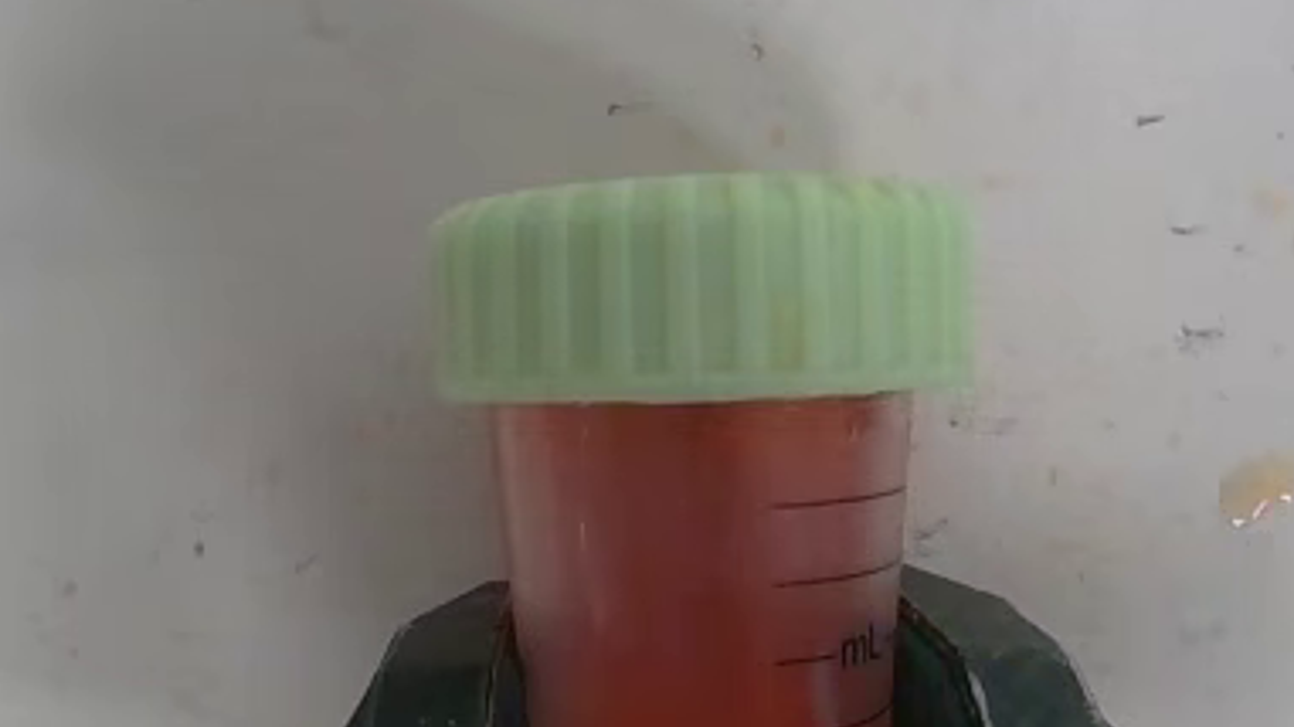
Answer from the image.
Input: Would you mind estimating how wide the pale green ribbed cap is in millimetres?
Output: 12 millimeters
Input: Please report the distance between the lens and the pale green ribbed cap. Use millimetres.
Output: 72 millimeters
